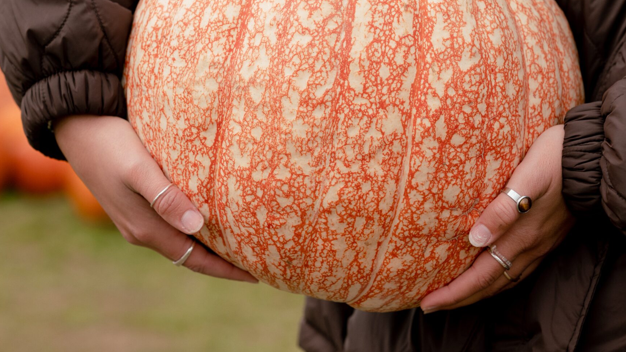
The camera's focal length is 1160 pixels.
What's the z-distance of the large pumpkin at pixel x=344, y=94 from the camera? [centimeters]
88.9
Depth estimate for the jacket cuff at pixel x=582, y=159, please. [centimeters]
90.8
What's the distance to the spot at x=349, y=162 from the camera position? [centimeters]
89.4
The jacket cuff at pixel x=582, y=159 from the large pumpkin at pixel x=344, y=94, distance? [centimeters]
19.4
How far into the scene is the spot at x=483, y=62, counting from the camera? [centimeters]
91.6
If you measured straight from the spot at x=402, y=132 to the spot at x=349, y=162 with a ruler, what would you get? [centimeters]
4.7
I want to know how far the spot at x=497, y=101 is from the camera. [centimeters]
92.1
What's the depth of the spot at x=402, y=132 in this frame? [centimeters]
89.7
